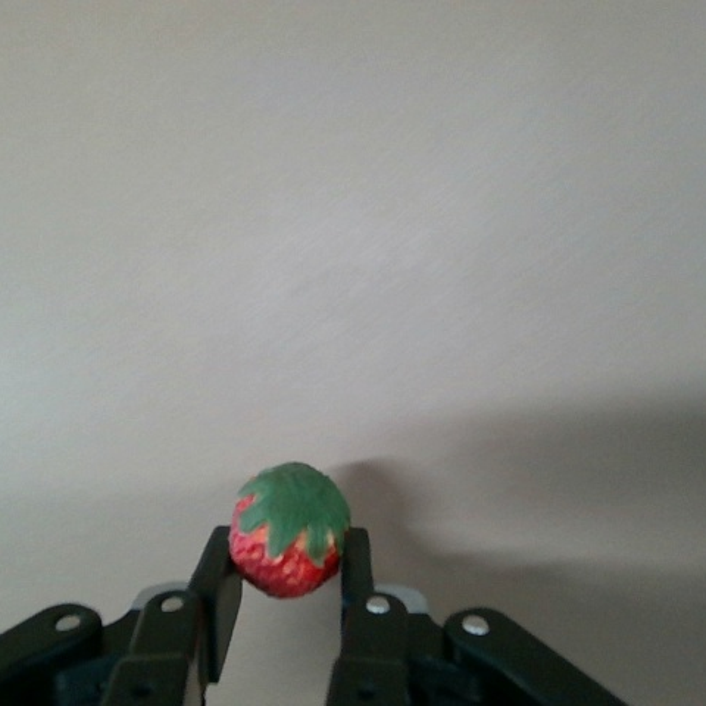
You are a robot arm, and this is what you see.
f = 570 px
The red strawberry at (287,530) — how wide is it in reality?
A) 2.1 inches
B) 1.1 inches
B
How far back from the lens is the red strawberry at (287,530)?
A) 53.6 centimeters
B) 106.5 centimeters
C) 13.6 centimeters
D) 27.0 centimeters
C
